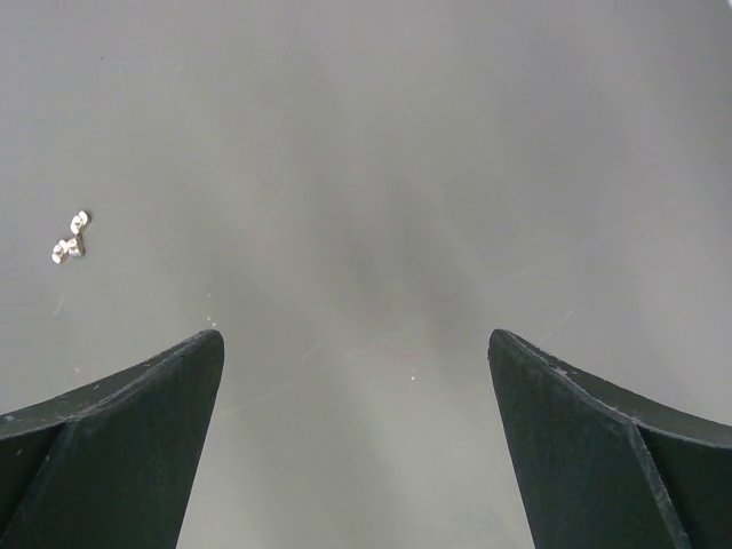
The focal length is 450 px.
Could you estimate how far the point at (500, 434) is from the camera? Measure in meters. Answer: 0.265 m
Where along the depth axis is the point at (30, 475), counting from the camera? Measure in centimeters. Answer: 6.6 cm
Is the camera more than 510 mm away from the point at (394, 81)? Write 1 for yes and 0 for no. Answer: 0
